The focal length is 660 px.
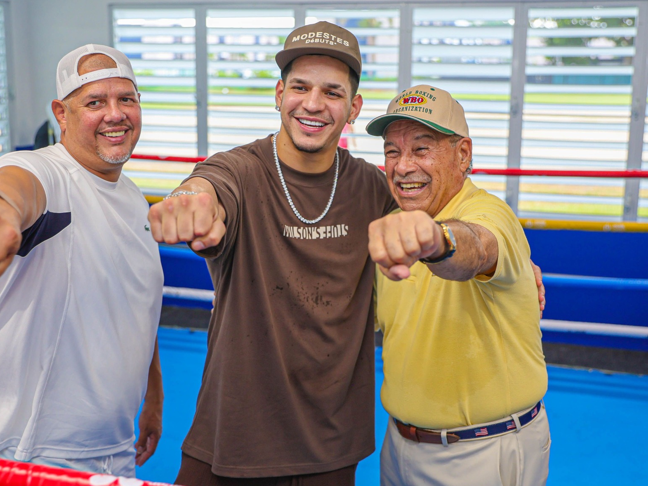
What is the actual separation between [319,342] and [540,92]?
3953mm

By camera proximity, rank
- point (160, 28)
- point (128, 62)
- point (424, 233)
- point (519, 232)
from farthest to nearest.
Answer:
point (160, 28) → point (128, 62) → point (519, 232) → point (424, 233)

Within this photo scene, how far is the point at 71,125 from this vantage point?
1583 millimetres

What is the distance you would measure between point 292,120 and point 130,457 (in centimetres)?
92

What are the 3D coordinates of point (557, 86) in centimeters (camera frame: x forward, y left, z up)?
(477, -167, 112)

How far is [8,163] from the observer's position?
135cm

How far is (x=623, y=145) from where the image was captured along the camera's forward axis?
4.76 m

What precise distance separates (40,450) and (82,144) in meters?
0.71

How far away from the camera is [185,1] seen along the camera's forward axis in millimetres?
5188

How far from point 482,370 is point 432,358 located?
0.34ft

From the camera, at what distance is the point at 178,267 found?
4.73 m

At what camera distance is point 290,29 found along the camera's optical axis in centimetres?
510

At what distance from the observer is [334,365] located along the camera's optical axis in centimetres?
144

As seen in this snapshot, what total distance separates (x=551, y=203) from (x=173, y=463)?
3.43m

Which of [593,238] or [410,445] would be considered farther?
[593,238]

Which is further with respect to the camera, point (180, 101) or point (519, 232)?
point (180, 101)

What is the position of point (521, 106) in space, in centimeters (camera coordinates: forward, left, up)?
(486, -144, 100)

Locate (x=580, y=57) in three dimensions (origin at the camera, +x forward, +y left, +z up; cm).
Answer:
(468, -180, 130)

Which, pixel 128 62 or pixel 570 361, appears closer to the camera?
pixel 128 62

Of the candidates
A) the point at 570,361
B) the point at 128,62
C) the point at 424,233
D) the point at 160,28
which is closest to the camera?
the point at 424,233

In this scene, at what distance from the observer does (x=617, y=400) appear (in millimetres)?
3311

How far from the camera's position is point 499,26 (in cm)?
475

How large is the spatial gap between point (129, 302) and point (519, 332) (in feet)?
2.89
